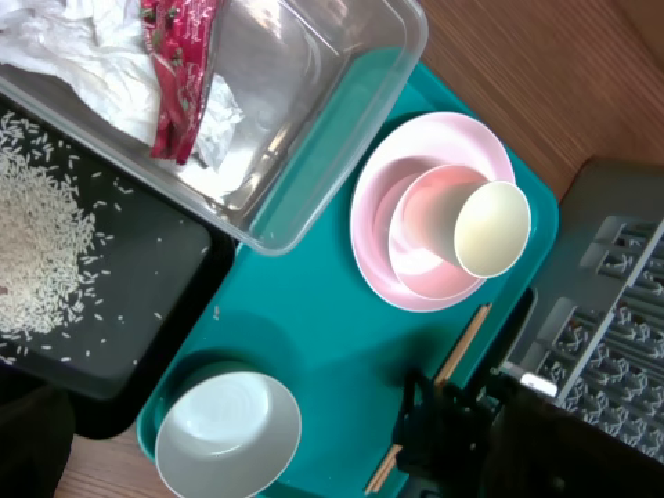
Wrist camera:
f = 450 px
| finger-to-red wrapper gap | 27 cm |
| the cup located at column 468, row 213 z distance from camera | 34 cm |
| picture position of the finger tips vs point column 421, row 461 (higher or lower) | higher |
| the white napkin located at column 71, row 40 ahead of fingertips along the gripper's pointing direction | 23 cm |
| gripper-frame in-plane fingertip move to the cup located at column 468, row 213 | 14 cm right, 5 cm down |
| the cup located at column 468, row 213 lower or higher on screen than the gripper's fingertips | higher |
